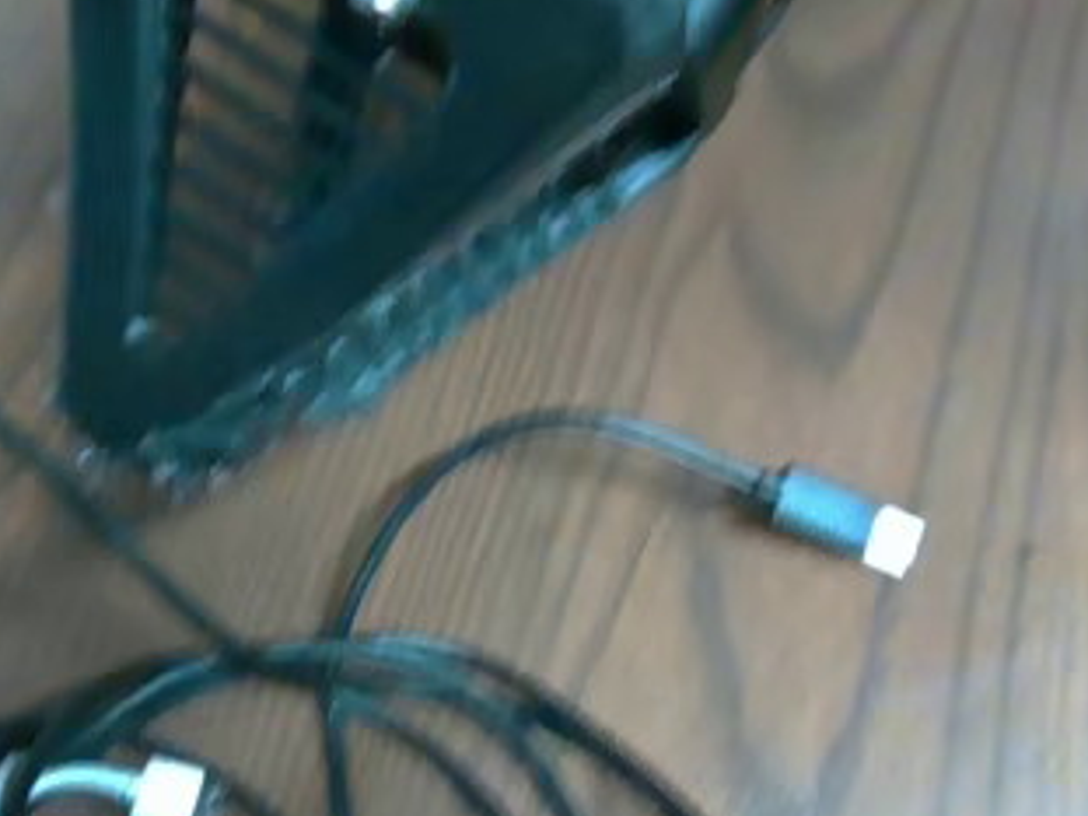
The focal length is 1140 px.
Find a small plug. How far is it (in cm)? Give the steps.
Pixel: (813, 506)
Edges: (757, 486), (919, 552)
Span in pixels = sqrt((919 - 757)^2 + (552 - 486)^2) = 175 px
Physical span: about 4.5 cm
Distance = focal length * physical span / span in pixels = 1140 * 4.5 / 175 = 29.3 cm
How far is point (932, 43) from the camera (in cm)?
37.5
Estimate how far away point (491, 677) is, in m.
0.296
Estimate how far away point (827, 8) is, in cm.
38.7
